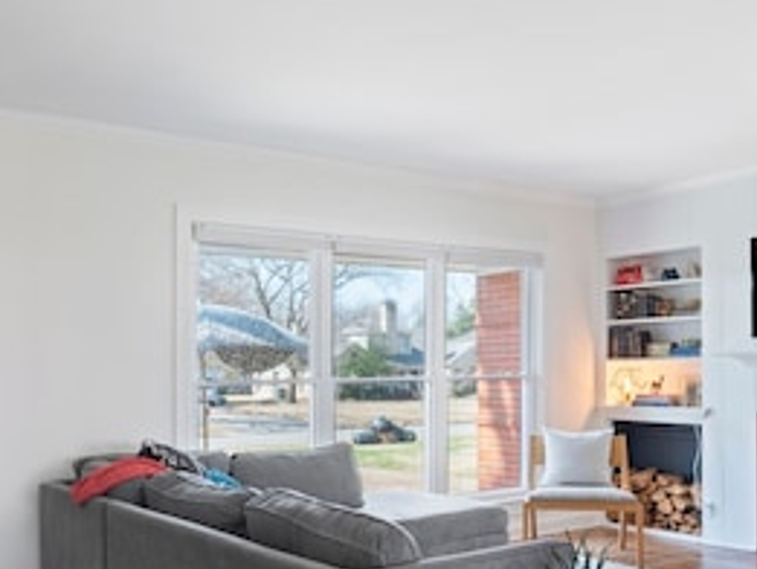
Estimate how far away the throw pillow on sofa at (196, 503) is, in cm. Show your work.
Edge pixels: (142, 486), (244, 512)
True size ≈ 36.5 cm
Size in pixels = sqrt((244 - 142)^2 + (512 - 486)^2) = 105 px
Focal length ≈ 890 px
Depth = focal length * true size / size in pixels = 890 * 36.5 / 105 = 309.4 cm
